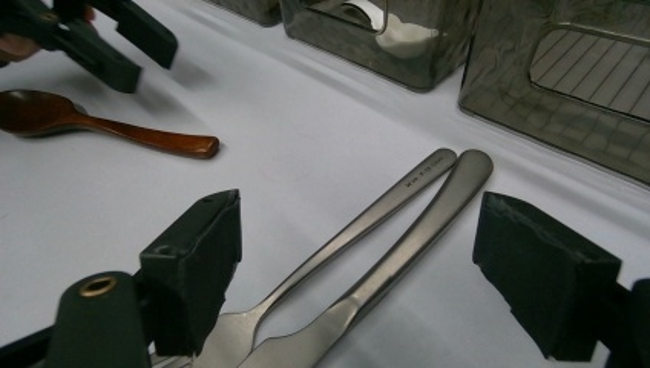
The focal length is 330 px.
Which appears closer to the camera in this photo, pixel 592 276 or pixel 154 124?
pixel 592 276

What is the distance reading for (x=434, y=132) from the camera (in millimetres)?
195

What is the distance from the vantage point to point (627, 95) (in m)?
0.198

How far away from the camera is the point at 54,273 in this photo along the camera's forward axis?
0.520 ft

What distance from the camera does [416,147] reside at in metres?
0.188

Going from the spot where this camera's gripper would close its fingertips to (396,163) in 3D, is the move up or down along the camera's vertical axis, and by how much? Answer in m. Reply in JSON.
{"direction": "up", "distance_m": 0.020}

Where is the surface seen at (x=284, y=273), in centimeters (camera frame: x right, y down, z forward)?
(-1.7, 3.9, 14.6)

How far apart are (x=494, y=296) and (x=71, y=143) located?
0.267 m

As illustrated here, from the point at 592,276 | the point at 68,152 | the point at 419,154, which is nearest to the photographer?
the point at 592,276

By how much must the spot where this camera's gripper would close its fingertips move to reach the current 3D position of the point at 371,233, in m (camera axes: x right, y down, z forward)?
(0.013, 0.014, 0.042)

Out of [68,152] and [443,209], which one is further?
[68,152]

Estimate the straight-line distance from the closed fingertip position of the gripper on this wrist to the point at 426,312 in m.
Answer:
0.055

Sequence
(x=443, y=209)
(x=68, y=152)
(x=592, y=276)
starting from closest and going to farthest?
(x=592, y=276) < (x=443, y=209) < (x=68, y=152)

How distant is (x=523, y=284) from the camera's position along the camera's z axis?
0.077 m

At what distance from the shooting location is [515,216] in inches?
3.15

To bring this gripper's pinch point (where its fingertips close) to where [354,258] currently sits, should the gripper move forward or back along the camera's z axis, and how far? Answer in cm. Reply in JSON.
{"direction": "forward", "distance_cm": 3.5}

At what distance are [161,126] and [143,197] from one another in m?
0.063

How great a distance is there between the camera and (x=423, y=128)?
19.8 centimetres

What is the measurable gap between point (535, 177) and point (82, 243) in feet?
0.764

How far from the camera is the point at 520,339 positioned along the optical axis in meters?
0.119

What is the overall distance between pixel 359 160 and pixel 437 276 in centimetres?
7.6

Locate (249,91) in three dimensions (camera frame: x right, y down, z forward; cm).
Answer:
(-5.5, -6.9, 24.3)

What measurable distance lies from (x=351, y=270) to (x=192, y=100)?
0.177m

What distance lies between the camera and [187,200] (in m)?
0.180

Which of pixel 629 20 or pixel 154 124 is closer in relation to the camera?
pixel 629 20

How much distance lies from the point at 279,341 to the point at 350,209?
6.8 cm

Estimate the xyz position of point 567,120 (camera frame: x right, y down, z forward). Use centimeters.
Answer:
(12.0, -3.2, 16.2)
